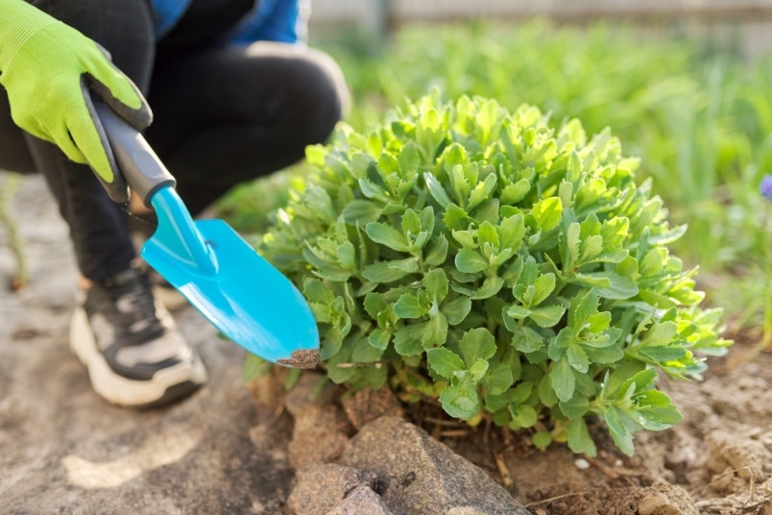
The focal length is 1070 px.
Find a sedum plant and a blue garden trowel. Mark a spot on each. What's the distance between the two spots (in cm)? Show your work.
Sedum plant: pixel (494, 273), depth ~ 77.8 cm
Blue garden trowel: pixel (215, 261), depth ~ 87.9 cm
Difference across the image ~ 22.0 cm
Depth difference = 87.9 - 77.8 = 10.1 cm
Distance = sqrt(difference across the image**2 + depth difference**2) = sqrt(22.0**2 + 10.1**2) = 24.2 cm
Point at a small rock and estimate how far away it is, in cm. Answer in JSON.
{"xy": [315, 422], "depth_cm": 87.5}
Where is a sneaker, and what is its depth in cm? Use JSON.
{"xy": [132, 345], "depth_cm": 98.0}
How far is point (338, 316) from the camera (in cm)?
80.9
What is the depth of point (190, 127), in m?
1.17
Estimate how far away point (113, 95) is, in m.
0.83
